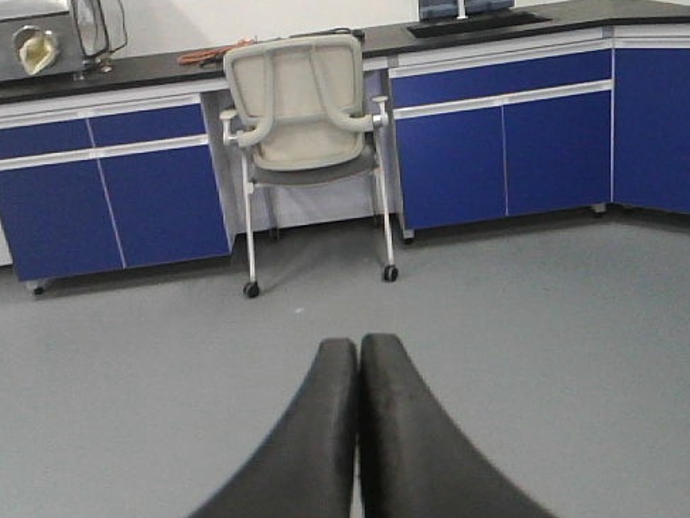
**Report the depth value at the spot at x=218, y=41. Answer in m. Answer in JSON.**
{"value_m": 2.992}

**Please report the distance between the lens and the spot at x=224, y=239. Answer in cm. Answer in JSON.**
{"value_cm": 261.2}

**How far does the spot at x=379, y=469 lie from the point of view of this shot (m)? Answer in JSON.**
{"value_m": 0.090}

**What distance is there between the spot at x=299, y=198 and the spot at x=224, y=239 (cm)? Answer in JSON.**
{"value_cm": 43.7}

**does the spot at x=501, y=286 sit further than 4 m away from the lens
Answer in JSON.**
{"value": false}

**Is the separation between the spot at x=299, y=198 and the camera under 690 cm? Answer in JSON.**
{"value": true}

